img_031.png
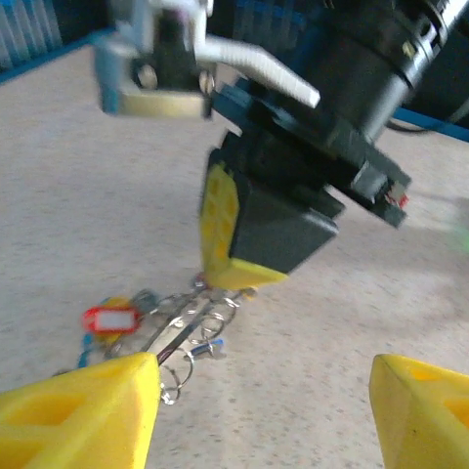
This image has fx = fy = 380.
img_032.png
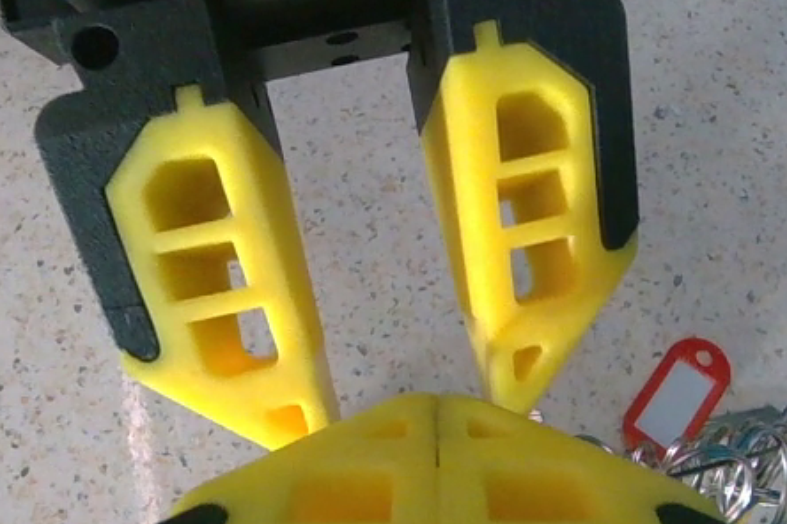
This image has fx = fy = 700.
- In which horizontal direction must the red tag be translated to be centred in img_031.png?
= right
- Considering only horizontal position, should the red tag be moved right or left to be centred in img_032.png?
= left
